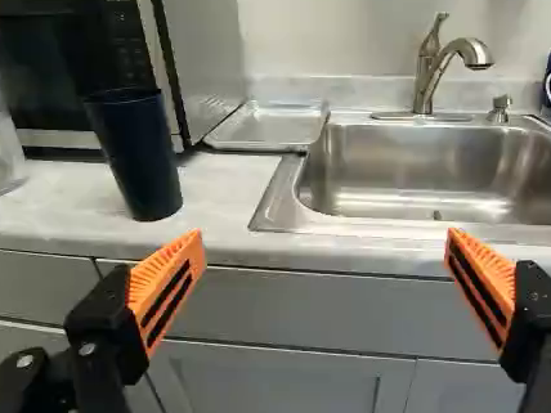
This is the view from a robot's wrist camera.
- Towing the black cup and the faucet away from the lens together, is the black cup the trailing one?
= yes
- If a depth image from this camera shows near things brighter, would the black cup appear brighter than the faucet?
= yes
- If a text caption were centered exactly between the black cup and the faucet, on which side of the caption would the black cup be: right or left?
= left
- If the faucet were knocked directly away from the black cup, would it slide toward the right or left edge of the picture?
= right
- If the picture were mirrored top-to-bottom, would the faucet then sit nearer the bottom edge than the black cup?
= yes
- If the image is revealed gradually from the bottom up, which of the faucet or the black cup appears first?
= the black cup
